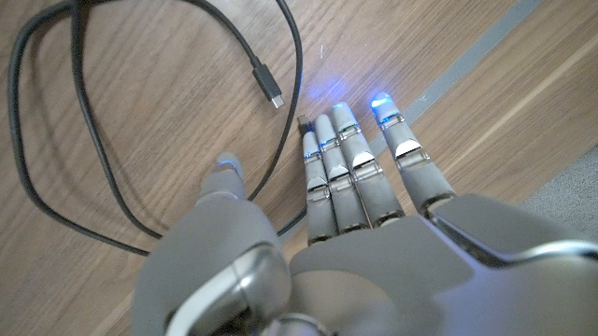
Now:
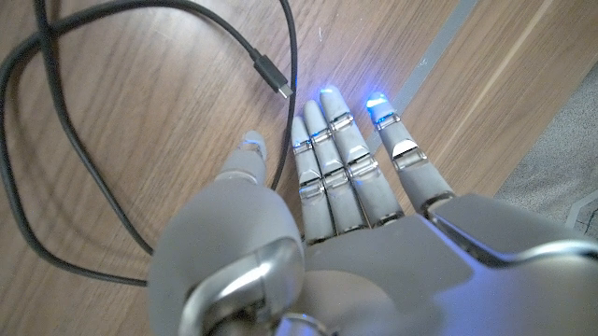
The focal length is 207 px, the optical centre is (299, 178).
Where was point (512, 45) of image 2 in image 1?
[520, 99]
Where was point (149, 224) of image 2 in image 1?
[131, 191]
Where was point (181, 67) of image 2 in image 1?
[181, 56]
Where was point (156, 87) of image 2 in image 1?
[154, 69]
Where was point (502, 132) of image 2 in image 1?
[494, 181]
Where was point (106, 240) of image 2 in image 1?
[88, 196]
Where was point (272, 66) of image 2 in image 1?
[269, 76]
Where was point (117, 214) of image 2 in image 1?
[101, 175]
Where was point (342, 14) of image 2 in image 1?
[347, 36]
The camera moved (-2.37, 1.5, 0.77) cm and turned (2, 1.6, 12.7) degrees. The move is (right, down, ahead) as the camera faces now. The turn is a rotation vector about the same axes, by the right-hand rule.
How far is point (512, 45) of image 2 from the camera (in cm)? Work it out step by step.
Same point in image 1: (520, 99)
Lens distortion: small, but non-square pixels can throw off triangulation
Estimated depth ≈ 24.3 cm
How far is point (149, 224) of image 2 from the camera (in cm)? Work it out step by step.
Same point in image 1: (131, 191)
Lens distortion: small
With the camera's turn undone = (131, 191) rotated by (-2, -1.6, -12.7) degrees = (128, 237)
Parallax in x = 128 − 149 = -21 px
Pixels from centre = 128 − 299 = -171 px
Depth = (focal length × move right − pixels from centre × move ahead) / parallax = (207 × (-2.37) − (-171) × 0.77) / (-21) = (-490.59 − (-131.67)) / (-21) = -358.92 / (-21) = 17.1 cm
